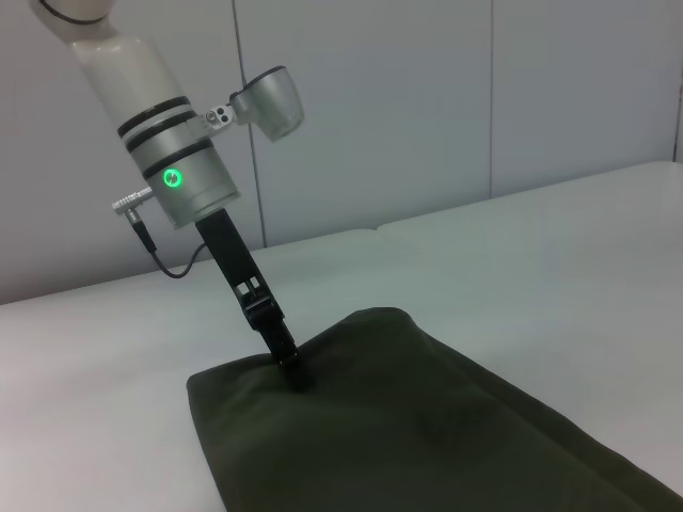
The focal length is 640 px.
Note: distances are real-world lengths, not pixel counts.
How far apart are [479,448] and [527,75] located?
72.7 centimetres

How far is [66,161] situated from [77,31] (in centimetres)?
37.0

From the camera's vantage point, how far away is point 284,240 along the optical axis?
927 mm

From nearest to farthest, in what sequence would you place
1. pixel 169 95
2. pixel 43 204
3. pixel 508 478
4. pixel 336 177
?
pixel 508 478 < pixel 169 95 < pixel 43 204 < pixel 336 177

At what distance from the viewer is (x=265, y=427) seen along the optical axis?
48.2 centimetres

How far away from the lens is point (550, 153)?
1073mm

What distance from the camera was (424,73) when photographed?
3.079 ft

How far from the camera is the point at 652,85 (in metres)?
1.109

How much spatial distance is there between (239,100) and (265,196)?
0.387 meters

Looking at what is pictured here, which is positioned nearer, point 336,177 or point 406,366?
point 406,366

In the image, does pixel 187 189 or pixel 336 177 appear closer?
pixel 187 189

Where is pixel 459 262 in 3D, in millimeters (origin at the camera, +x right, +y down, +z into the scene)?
(136, 6, 782)

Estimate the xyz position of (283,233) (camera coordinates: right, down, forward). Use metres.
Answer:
(-0.092, -0.036, 0.923)

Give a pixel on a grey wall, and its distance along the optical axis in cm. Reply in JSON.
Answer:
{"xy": [427, 107], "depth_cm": 95.6}

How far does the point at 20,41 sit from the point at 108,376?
1.348ft

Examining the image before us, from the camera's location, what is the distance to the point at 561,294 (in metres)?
0.671

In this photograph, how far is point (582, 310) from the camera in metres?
0.632

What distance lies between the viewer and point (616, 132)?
111.4 cm
